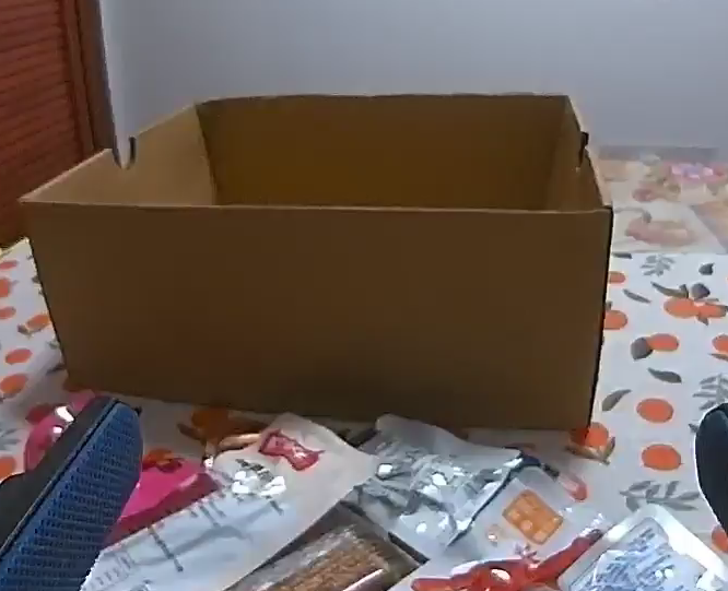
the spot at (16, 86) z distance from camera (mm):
1130
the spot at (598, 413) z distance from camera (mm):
341
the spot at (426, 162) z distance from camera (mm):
513
